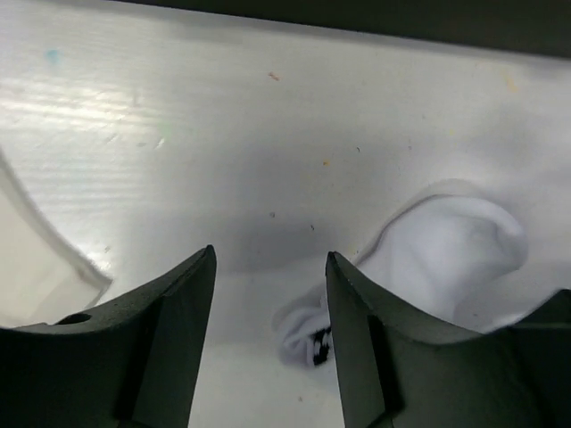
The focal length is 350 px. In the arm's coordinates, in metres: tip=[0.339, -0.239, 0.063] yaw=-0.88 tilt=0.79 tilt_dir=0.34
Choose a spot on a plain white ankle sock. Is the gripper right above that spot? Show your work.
Plain white ankle sock: pixel (449, 244)
Where the gripper would land: (244, 234)
Error right in the image ≈ 0.143 m
Error up in the image ≈ -0.015 m
Image right, in the arm's axes = (cos(yaw), sin(yaw)) = (cos(-0.88), sin(-0.88)) = (0.637, -0.771)
Image up, in the arm's axes = (-sin(yaw), cos(yaw)) = (0.771, 0.637)
Move = error right × image right + error up × image up = 0.143 × (0.637, -0.771) + (-0.015) × (0.771, 0.637) = (0.080, -0.120) m
Goal = tip + move = (0.339, -0.239) + (0.080, -0.120) = (0.419, -0.359) m
Distance to move = √(0.080² + (-0.120)²) = 0.144 m
Lined up (within 0.02 m)? 0.144 ≥ 0.02, so no
